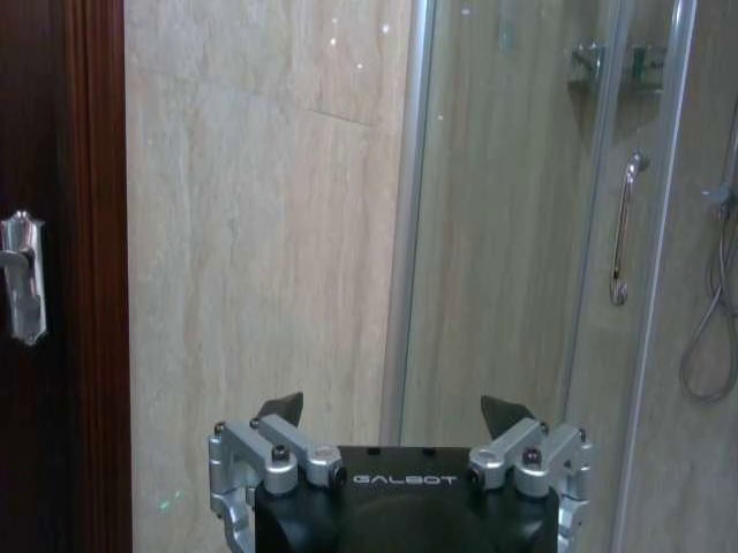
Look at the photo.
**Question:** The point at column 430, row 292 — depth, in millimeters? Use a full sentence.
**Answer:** In this image, the depth of the point at column 430, row 292 is roughly 782 millimeters.

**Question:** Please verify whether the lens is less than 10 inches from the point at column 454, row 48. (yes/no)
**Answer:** no

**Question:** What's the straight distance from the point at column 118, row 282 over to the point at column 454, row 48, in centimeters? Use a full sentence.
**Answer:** The actual distance between the point at column 118, row 282 and the point at column 454, row 48 is close to 65.9 centimeters.

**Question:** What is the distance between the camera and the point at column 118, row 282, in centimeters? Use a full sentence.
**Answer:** The distance from the camera to the point at column 118, row 282 is 52.9 centimeters.

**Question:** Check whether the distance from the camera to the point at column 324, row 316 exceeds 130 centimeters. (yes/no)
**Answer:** no

